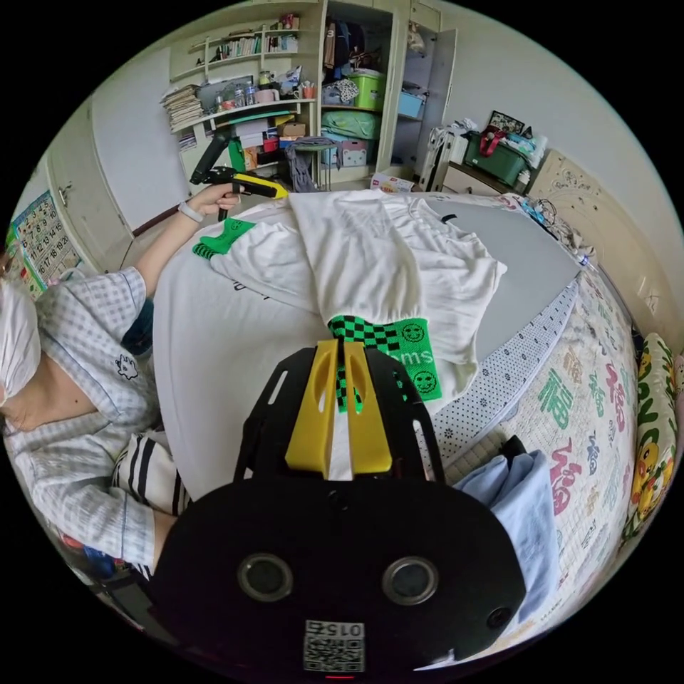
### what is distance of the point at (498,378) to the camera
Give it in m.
approximately 0.260 meters

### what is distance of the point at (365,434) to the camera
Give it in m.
approximately 0.068 meters

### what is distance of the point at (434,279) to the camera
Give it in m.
approximately 0.329 meters

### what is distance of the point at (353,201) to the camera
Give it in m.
approximately 0.473 meters

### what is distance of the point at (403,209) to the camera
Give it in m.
approximately 0.487 meters

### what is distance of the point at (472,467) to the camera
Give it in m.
approximately 0.203 meters

